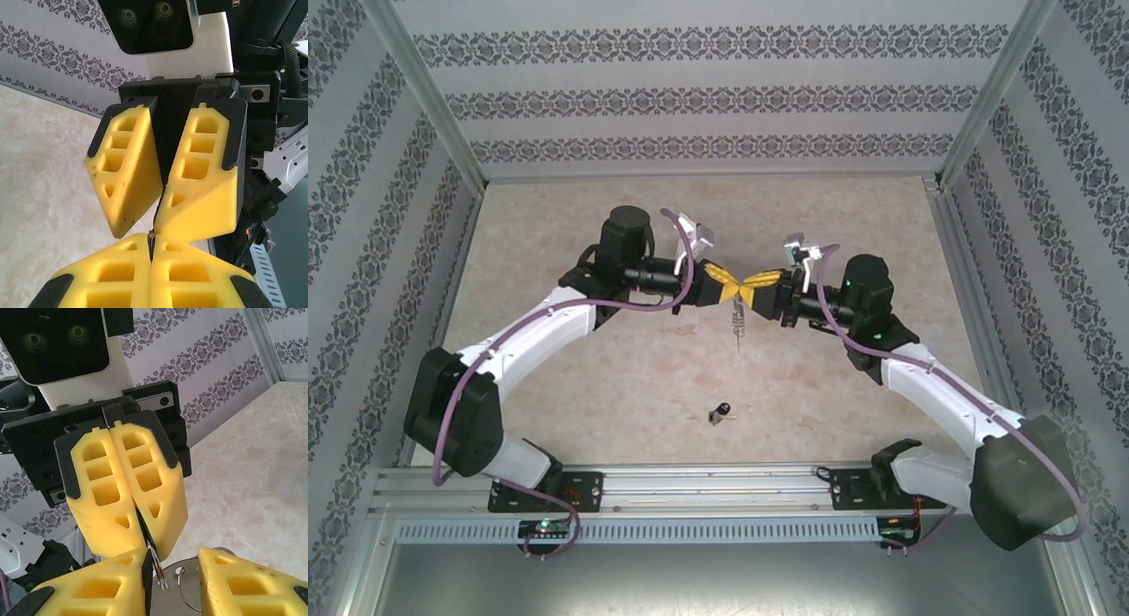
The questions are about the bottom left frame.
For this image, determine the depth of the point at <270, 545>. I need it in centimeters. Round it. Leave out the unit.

36

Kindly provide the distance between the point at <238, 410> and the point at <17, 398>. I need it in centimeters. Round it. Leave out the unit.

73

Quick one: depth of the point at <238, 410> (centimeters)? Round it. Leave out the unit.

82

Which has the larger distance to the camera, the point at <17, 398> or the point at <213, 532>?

point at <213, 532>

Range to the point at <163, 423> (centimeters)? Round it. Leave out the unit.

17

